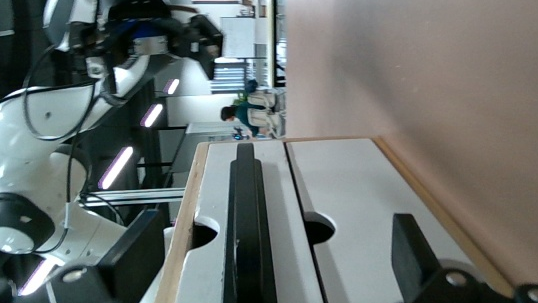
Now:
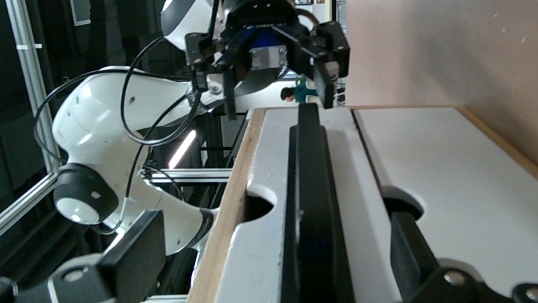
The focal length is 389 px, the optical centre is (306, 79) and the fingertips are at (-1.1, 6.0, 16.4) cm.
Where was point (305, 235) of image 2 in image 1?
[240, 257]
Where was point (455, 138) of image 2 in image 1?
[368, 167]
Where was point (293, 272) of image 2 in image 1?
[232, 286]
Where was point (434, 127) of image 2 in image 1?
[352, 157]
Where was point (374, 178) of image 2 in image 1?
[299, 205]
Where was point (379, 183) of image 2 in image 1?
[302, 210]
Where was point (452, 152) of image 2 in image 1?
[363, 180]
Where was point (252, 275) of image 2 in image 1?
[201, 290]
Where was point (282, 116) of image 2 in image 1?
[223, 151]
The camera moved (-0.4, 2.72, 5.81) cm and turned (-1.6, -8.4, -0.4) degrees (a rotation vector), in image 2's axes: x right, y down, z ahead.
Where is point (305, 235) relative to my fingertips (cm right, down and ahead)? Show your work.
In image 1: (240, 257)
Lens distortion: small
Corrected for the turn = (240, 257) rotated by (1.6, 8.4, 0.4) degrees = (297, 241)
Shift in x = 297 - 305 = -8 px, too small to triangulate
Estimated depth ≈ 13.1 cm
Right of the camera = (x - centre x) * depth / focal length = (305 - 306) * 13.1 / 389 = 0.0 cm
Down from the camera = (y - centre y) * depth / focal length = (235 - 79) * 13.1 / 389 = 5.3 cm
From the fingertips = (right, down, depth) - fingertips = (0.0, 5.3, 13.1) - (-1.1, 6.0, 16.4) = (1.1, -0.7, -3.3) cm
Between the fingers? maybe
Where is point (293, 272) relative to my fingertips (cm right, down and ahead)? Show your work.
In image 1: (232, 286)
Lens distortion: small
Corrected for the turn = (232, 286) rotated by (1.6, 8.4, 0.4) degrees = (289, 269)
Shift in x = 289 - 293 = -4 px, too small to triangulate
Estimated depth ≈ 14.5 cm
Right of the camera = (x - centre x) * depth / focal length = (293 - 306) * 14.5 / 389 = -0.5 cm
Down from the camera = (y - centre y) * depth / focal length = (272 - 79) * 14.5 / 389 = 7.2 cm
From the fingertips = (right, down, depth) - fingertips = (-0.5, 7.2, 14.5) - (-1.1, 6.0, 16.4) = (0.6, 1.2, -1.9) cm
Between the fingers? maybe
